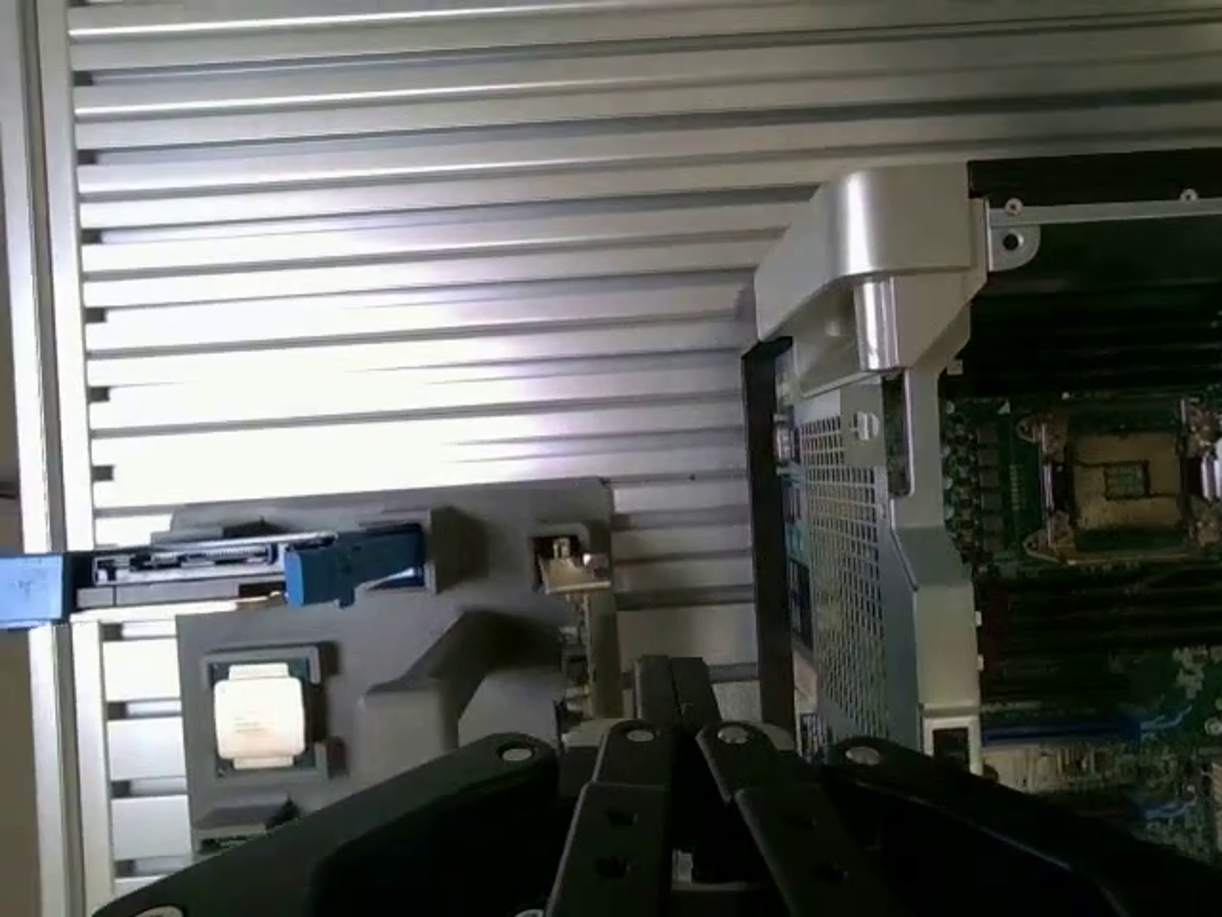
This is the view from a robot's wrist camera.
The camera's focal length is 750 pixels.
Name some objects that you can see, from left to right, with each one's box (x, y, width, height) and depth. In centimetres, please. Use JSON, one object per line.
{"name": "metal bracket part", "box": [754, 166, 231, 226], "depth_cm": 21.0}
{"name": "silver computer case", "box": [754, 166, 235, 604], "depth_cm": 21.6}
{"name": "metal bracket part", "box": [838, 382, 65, 86], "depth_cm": 23.1}
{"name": "green motherboard", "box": [943, 390, 279, 474], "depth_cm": 36.0}
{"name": "metal bracket part", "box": [987, 225, 54, 46], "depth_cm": 21.4}
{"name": "metal bracket part", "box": [1201, 441, 21, 63], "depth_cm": 35.5}

